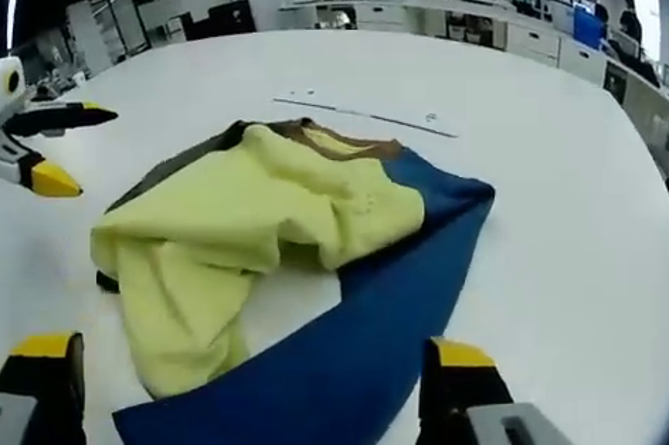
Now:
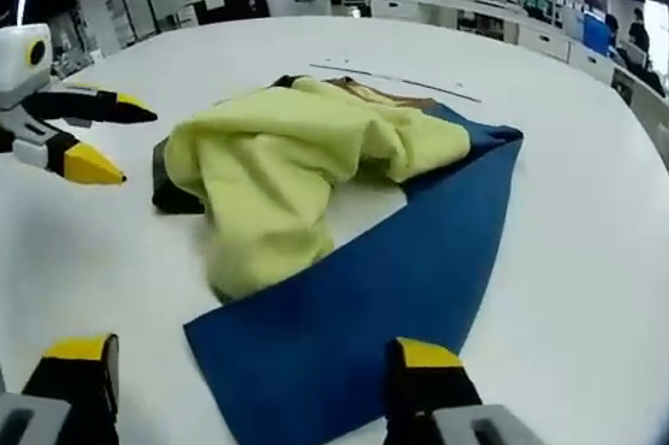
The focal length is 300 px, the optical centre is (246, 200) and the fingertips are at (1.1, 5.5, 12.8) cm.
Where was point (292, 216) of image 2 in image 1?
[187, 335]
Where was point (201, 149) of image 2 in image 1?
[118, 252]
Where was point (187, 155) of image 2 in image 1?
[108, 253]
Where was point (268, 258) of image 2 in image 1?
[168, 372]
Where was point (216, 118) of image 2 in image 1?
[128, 222]
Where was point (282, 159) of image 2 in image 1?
[190, 265]
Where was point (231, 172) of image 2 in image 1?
[142, 279]
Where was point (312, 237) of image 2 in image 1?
[210, 355]
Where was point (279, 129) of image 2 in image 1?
[186, 234]
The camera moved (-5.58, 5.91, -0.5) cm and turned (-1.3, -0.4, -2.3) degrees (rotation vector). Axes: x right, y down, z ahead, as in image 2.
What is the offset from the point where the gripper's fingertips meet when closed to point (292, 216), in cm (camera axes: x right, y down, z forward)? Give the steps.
Match in image 1: (187, 335)
Lens distortion: too large to triangulate
Depth by eye ≈ 15.1 cm
Right of the camera = (x − centre x) × depth / focal length = (292 − 246) × 15.1 / 300 = 2.3 cm
Down from the camera = (y − centre y) × depth / focal length = (216 − 200) × 15.1 / 300 = 0.8 cm
Offset = (right, down, depth) − fingertips = (2.3, 0.8, 15.1) − (1.1, 5.5, 12.8) = (1.2, -4.7, 2.3) cm
If I closed now, would that point be between the fingertips? no
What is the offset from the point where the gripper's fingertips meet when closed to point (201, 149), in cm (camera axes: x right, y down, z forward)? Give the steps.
Match in image 1: (118, 252)
Lens distortion: small
Corrected for the turn = (118, 252) rotated by (1.3, 0.4, 2.3) degrees = (119, 240)
Disparity in y = 240 − 149 = 91 px
Pixels from centre = 240 − 200 = 40 px
Depth = (focal length × move down − pixels from centre × move ahead) / disparity = (300 × 5.91 − 40 × (-0.5)) / 91 = (1773 − (-20)) / 91 = 1793 / 91 = 19.7 cm
Right of the camera = (x − centre x) × depth / focal length = (201 − 246) × 19.7 / 300 = -3.0 cm
Down from the camera = (y − centre y) × depth / focal length = (149 − 200) × 19.7 / 300 = -3.3 cm
Offset = (right, down, depth) − fingertips = (-3.0, -3.3, 19.7) − (1.1, 5.5, 12.8) = (-4.1, -8.8, 6.9) cm
If I closed now, would that point be between the fingertips? no
